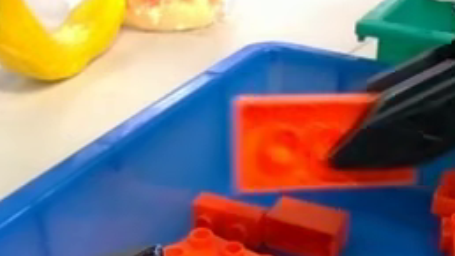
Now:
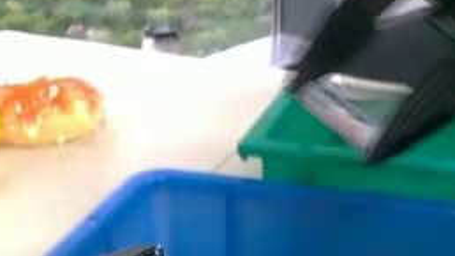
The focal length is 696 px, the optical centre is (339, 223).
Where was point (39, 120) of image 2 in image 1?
[162, 6]
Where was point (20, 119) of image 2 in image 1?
[145, 2]
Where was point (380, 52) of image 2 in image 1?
out of view
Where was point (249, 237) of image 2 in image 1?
hidden
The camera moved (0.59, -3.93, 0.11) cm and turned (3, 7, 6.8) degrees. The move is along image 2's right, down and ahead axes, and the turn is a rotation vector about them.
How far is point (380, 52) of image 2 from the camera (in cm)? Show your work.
In image 1: out of view, so can't triangulate
Depth ~ 27.5 cm
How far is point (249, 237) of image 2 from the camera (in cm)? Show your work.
In image 1: hidden, so can't triangulate
Depth ~ 32.8 cm
